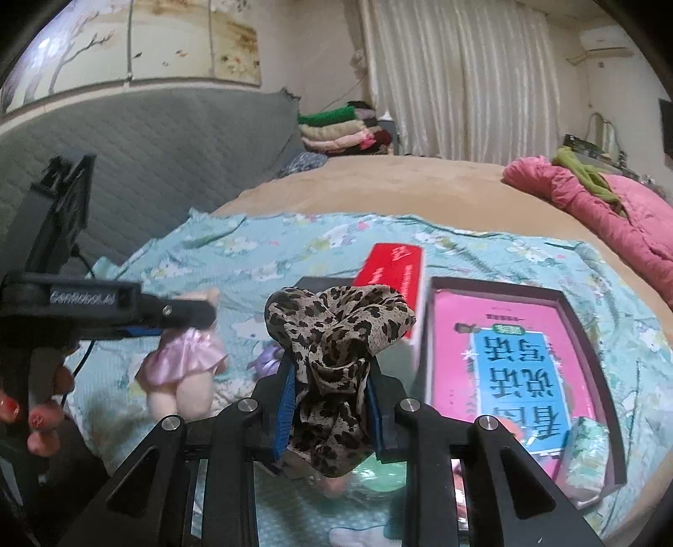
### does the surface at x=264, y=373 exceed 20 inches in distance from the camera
No

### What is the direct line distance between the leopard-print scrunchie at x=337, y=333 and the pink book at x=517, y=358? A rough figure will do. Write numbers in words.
Ten inches

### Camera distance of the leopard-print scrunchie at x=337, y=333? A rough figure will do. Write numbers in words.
Four inches

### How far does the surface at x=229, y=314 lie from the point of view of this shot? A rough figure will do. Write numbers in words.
Fifteen inches

